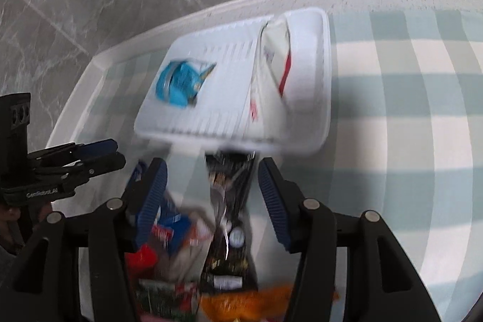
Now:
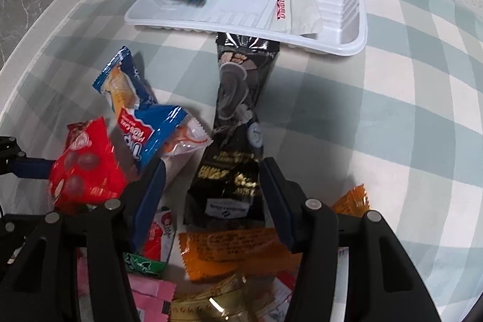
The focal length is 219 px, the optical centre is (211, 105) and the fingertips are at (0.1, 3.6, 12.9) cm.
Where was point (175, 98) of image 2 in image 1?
[186, 200]
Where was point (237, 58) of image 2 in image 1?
[219, 178]
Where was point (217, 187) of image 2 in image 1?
[219, 269]
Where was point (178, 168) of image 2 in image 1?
[194, 255]
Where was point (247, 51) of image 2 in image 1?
[226, 168]
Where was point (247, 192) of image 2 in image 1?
[238, 272]
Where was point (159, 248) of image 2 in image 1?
[190, 305]
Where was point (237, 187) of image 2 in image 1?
[229, 270]
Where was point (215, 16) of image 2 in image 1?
[205, 118]
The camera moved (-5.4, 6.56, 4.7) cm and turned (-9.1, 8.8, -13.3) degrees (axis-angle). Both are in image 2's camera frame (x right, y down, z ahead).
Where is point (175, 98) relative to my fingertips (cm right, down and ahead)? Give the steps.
Same point in image 1: (186, 200)
Lens distortion: too large to triangulate
Depth ≈ 19.6 cm
Right of the camera = (x − centre x) × depth / focal length = (175 − 211) × 19.6 / 219 = -3.2 cm
Down from the camera = (y − centre y) × depth / focal length = (98 − 105) × 19.6 / 219 = -0.6 cm
Offset = (right, down, depth) − fingertips = (-3.2, -0.6, 19.6) − (0.1, 3.6, 12.9) = (-3.3, -4.2, 6.7) cm
Between the fingers? no
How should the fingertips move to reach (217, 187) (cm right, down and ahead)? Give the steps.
Same point in image 1: (219, 269)
Lens distortion: too large to triangulate
Depth ≈ 12.7 cm
Right of the camera ≈ 0.3 cm
Down from the camera ≈ 5.0 cm
Offset = (right, down, depth) − fingertips = (0.3, 5.0, 12.7) − (0.1, 3.6, 12.9) = (0.2, 1.4, -0.2) cm
Between the fingers? maybe
